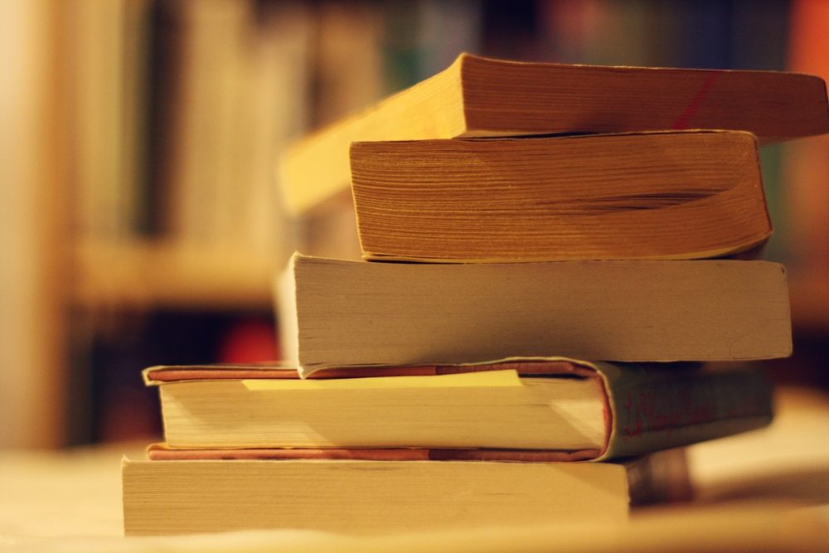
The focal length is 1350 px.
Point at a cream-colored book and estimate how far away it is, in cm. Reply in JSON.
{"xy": [387, 495], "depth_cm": 39.0}
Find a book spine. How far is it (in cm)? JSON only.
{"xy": [680, 407], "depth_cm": 41.4}
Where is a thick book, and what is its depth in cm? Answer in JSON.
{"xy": [462, 409], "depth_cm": 38.6}
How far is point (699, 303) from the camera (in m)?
0.397
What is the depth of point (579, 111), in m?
0.394
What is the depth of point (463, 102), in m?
0.379
